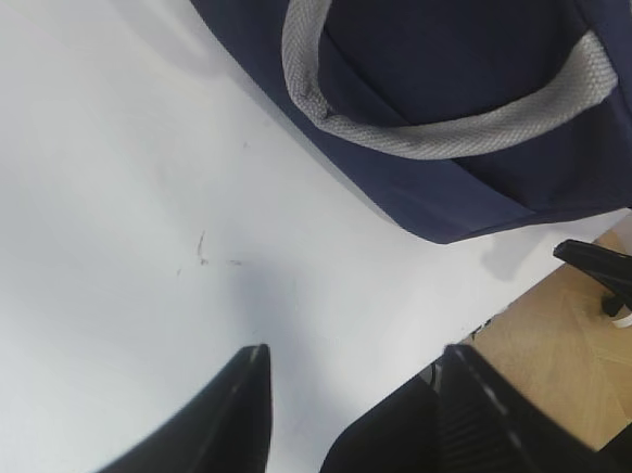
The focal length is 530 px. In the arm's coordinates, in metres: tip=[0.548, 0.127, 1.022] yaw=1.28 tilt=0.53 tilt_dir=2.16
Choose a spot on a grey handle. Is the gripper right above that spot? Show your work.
Grey handle: at (588, 78)
Going straight down, the gripper lands at: (221, 302)
Offset right in the image ≈ 0.082 m
Offset up in the image ≈ 0.084 m
Image right, in the arm's axes = (cos(yaw), sin(yaw)) = (cos(1.28), sin(1.28)) = (0.287, 0.958)
Image up, in the arm's axes = (-sin(yaw), cos(yaw)) = (-0.958, 0.287)
Move = offset right × image right + offset up × image up = 0.082 × (0.287, 0.958) + 0.084 × (-0.958, 0.287) = (-0.057, 0.103) m
Goal = tip + move = (0.548, 0.127) + (-0.057, 0.103) = (0.491, 0.230) m
Length of the move = √((-0.057)² + 0.103²) = 0.118 m
Lined up (within 0.02 m)? 0.118 ≥ 0.02, so no
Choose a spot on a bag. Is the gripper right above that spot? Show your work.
Bag: at (479, 116)
Going straight down, the gripper lands at: (221, 302)
Offset right in the image ≈ 0.076 m
Offset up in the image ≈ 0.084 m
Image right, in the arm's axes = (cos(yaw), sin(yaw)) = (cos(1.28), sin(1.28)) = (0.287, 0.958)
Image up, in the arm's axes = (-sin(yaw), cos(yaw)) = (-0.958, 0.287)
Move = offset right × image right + offset up × image up = 0.076 × (0.287, 0.958) + 0.084 × (-0.958, 0.287) = (-0.059, 0.097) m
Goal = tip + move = (0.548, 0.127) + (-0.059, 0.097) = (0.489, 0.224) m
Length of the move = √((-0.059)² + 0.097²) = 0.114 m
Lined up (within 0.02 m)? 0.114 ≥ 0.02, so no
